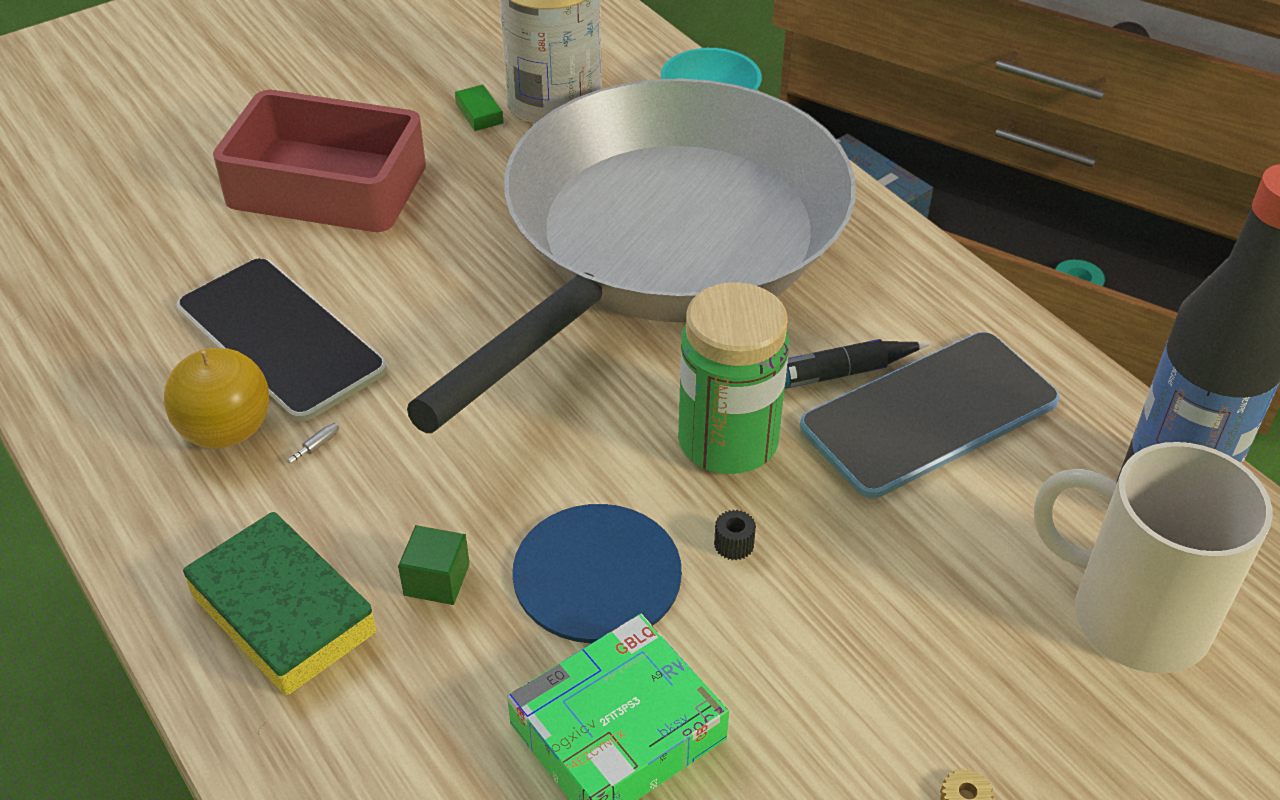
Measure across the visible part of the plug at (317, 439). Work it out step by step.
Actual span ~ 3.7 cm
Endpoints: (288, 462), (337, 425)
Apparent span = sqrt((337 - 288)**2 + (462 - 425)**2) = 61 px
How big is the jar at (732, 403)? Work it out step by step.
Actual span ~ 11.4 cm
Endpoints: (730, 473), (737, 283)
Apparent span = sqrt((737 - 730)**2 + (473 - 283)**2) = 190 px
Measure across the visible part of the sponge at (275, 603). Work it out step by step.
Actual span ~ 6.3 cm
Endpoints: (234, 641), (323, 559)
Apparent span = sqrt((323 - 234)**2 + (641 - 559)**2) = 121 px
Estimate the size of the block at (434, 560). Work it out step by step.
Actual span ~ 3.9 cm
Endpoints: (427, 599), (440, 529)
Apparent span = sqrt((440 - 427)**2 + (599 - 529)**2) = 71 px
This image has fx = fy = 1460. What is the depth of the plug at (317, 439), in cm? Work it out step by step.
Distance from the camera = focal length * actual span / apparent span = 1460 * 3.7 / 61 = 88.6 cm
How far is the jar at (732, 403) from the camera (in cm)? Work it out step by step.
Distance from the camera = focal length * actual span / apparent span = 1460 * 11.4 / 190 = 87.6 cm
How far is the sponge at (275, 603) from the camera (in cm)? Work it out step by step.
Distance from the camera = focal length * actual span / apparent span = 1460 * 6.3 / 121 = 76.0 cm
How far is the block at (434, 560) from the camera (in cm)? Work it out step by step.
Distance from the camera = focal length * actual span / apparent span = 1460 * 3.9 / 71 = 80.2 cm
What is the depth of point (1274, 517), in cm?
85.2
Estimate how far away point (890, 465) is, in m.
0.87
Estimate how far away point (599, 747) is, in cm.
71.3
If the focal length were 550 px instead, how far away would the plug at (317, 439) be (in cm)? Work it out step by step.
Distance from the camera = focal length * actual span / apparent span = 550 * 3.7 / 61 = 33.4 cm
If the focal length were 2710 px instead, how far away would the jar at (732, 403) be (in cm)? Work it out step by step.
Distance from the camera = focal length * actual span / apparent span = 2710 * 11.4 / 190 = 162.6 cm
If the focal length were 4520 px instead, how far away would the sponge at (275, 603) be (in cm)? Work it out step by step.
Distance from the camera = focal length * actual span / apparent span = 4520 * 6.3 / 121 = 235.3 cm
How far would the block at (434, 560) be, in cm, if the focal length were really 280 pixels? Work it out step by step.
Distance from the camera = focal length * actual span / apparent span = 280 * 3.9 / 71 = 15.4 cm
